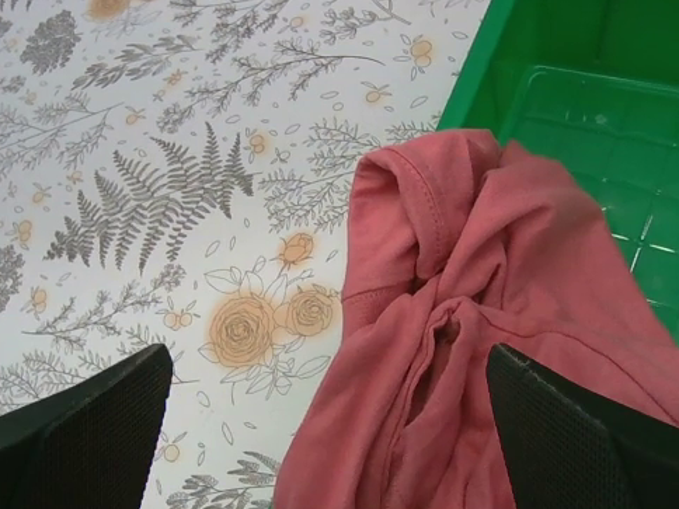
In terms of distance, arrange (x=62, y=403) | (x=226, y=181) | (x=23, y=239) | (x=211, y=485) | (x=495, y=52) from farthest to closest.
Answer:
(x=23, y=239) > (x=226, y=181) > (x=211, y=485) > (x=495, y=52) > (x=62, y=403)

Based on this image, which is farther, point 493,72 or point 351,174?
point 351,174

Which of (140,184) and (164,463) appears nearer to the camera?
(164,463)

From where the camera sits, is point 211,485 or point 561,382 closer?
point 561,382

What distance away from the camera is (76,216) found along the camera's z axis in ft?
1.237

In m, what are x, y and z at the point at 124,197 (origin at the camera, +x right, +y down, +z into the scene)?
(-0.145, -0.039, 0.371)

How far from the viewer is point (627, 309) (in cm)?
24.5

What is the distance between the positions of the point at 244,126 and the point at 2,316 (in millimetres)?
207

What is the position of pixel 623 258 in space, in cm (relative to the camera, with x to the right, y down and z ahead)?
(13.1, 0.2, 25.5)

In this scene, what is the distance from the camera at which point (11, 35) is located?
0.474m

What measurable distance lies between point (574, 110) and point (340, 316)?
0.167 m

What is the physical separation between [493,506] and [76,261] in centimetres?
29.9

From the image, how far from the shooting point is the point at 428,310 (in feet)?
0.686

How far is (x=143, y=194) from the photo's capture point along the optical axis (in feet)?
1.204

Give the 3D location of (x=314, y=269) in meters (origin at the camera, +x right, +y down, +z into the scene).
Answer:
(-0.014, 0.009, 0.311)

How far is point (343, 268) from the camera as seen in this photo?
307 millimetres

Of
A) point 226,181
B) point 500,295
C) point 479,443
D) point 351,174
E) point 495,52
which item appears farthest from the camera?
point 226,181

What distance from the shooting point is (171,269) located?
33.9cm

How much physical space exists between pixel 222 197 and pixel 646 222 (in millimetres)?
237

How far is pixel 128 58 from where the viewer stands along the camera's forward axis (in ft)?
1.380

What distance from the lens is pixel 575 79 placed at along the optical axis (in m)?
0.305

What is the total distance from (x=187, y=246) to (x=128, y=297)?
1.94 inches

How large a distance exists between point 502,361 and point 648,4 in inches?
8.24
